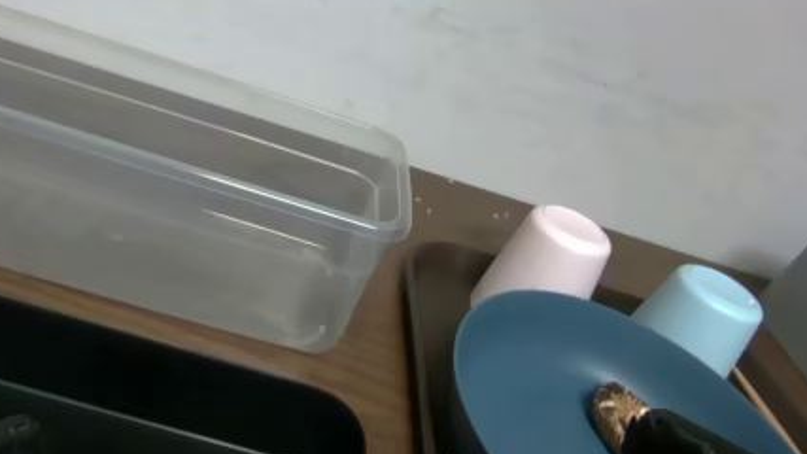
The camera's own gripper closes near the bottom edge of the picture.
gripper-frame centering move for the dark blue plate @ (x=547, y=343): right by 132 mm / down by 163 mm
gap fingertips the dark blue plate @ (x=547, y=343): 322 mm
